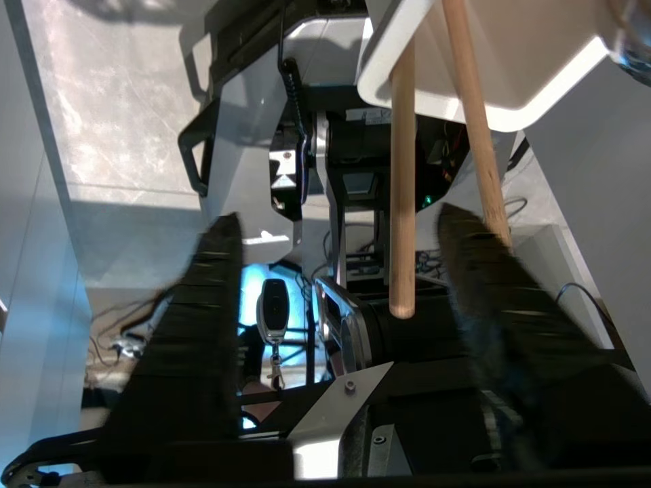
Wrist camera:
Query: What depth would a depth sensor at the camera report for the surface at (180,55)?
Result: 746 mm
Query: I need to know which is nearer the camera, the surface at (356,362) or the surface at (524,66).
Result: the surface at (524,66)
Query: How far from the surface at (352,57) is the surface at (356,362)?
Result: 359 mm
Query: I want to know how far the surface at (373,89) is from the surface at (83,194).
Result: 1017 mm
